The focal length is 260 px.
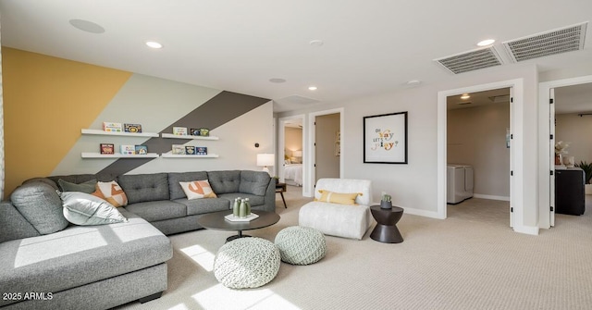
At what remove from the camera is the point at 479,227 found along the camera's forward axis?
156 inches

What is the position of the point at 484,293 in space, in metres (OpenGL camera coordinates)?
(1.48, -1.09, -2.07)

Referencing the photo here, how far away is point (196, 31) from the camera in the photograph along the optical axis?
2.69 metres

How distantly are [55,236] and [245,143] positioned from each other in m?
3.54

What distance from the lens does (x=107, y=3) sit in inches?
86.4

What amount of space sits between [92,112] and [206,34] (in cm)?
224

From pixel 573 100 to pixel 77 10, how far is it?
8.77 meters

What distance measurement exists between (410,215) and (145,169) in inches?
181

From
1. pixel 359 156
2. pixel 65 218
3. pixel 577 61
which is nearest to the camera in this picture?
pixel 65 218

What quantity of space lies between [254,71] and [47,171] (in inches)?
119

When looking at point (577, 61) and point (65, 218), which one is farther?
point (577, 61)

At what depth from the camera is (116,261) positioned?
1809 mm

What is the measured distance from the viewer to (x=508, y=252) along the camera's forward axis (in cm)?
296

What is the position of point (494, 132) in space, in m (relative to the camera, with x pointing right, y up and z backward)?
(4.89, 0.55, -6.49)

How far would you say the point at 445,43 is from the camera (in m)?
2.95

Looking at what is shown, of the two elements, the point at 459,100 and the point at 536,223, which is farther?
the point at 459,100

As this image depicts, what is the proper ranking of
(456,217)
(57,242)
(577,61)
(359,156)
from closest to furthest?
(57,242)
(577,61)
(456,217)
(359,156)

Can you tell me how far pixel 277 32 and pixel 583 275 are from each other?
12.0 feet

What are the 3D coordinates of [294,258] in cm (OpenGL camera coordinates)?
(-1, -100, -254)

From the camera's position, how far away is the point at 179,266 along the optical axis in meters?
2.56

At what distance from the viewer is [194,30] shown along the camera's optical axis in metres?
2.67

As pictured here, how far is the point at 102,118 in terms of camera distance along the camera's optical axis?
3.79 metres
